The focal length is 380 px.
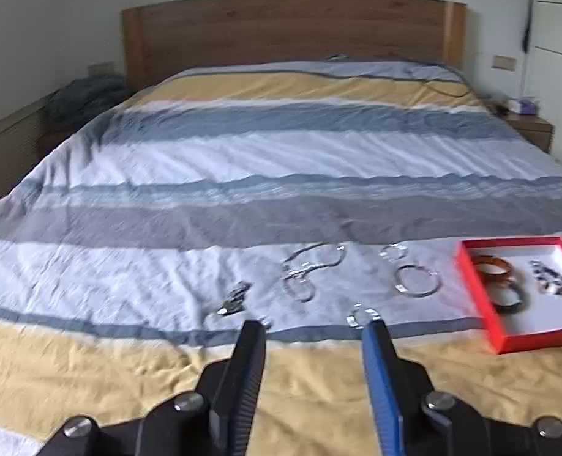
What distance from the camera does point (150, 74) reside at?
73.17 inches

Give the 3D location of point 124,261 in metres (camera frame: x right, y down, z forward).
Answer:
(-0.262, 0.055, 0.588)

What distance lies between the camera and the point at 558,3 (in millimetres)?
1358

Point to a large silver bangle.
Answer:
(417,280)

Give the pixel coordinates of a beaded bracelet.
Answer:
(553, 280)

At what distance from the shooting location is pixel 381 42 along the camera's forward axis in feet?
5.759

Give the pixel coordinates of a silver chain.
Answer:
[311, 263]

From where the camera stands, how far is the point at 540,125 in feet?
5.382

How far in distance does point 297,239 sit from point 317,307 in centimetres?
16.1

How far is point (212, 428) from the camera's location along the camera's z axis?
2.93 inches

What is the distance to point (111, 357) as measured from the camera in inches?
16.55

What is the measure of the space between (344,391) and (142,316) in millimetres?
287

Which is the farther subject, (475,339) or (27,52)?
(27,52)

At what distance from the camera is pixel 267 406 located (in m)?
0.364

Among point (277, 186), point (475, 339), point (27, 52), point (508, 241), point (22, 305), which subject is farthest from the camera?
point (27, 52)

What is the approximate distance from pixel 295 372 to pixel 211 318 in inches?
5.50

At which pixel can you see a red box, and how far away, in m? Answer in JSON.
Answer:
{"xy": [553, 338], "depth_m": 0.374}

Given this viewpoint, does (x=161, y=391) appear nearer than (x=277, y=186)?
Yes

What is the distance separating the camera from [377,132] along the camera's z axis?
3.615ft

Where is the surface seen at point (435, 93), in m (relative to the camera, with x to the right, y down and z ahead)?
(0.671, -0.598, 1.482)

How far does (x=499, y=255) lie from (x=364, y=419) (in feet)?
1.242
